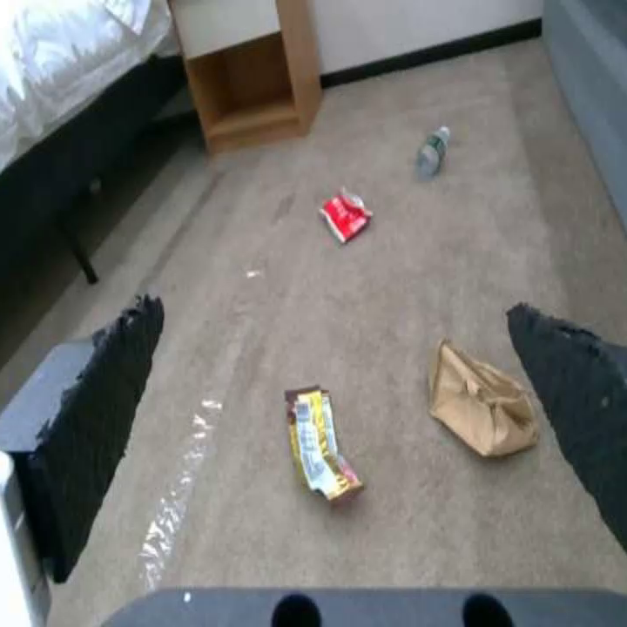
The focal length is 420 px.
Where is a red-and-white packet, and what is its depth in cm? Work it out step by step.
Pixel: (346, 215)
Opposite edges: (329, 227), (363, 201)
Size in pixels = sqrt((363 - 329)^2 + (227 - 201)^2) = 43 px
Real size ≈ 10.5 cm
Distance = focal length * real size / size in pixels = 420 * 10.5 / 43 = 102.6 cm
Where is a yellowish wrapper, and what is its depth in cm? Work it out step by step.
Pixel: (320, 444)
Opposite edges: (292, 453), (335, 437)
Size in pixels = sqrt((335 - 292)^2 + (453 - 437)^2) = 46 px
Real size ≈ 7.0 cm
Distance = focal length * real size / size in pixels = 420 * 7.0 / 46 = 63.9 cm
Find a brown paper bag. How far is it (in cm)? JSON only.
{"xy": [483, 404], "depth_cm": 57.7}
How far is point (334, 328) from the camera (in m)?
0.840
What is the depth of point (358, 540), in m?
0.561
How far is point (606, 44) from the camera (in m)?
0.791
